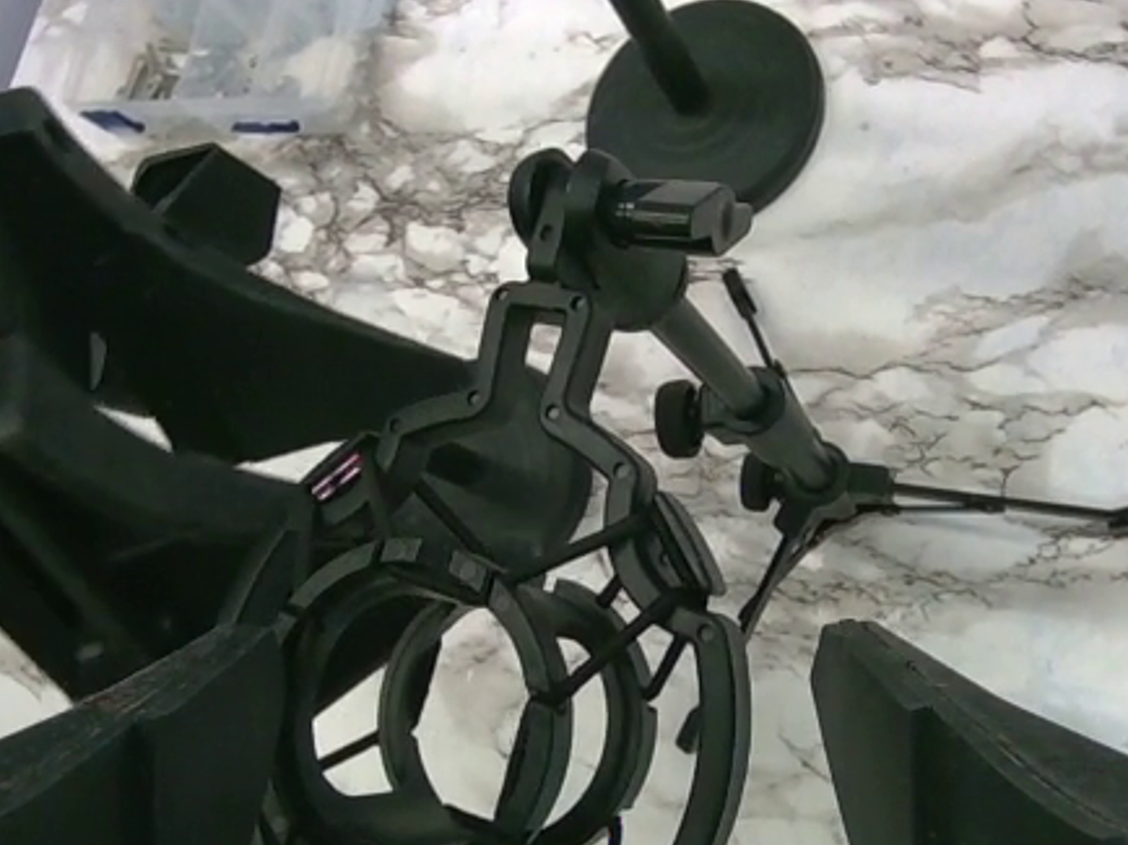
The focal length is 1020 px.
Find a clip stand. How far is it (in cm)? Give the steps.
Position in the image: (713, 94)
Edges: (588, 141), (694, 2)
Size in the image = sqrt((694 - 588)^2 + (141 - 2)^2) = 175 px
Physical size: about 7.8 cm
Distance = focal length * physical size / size in the image = 1020 * 7.8 / 175 = 45.5 cm
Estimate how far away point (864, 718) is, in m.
0.122
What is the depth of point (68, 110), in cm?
63.2
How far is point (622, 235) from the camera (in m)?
0.156
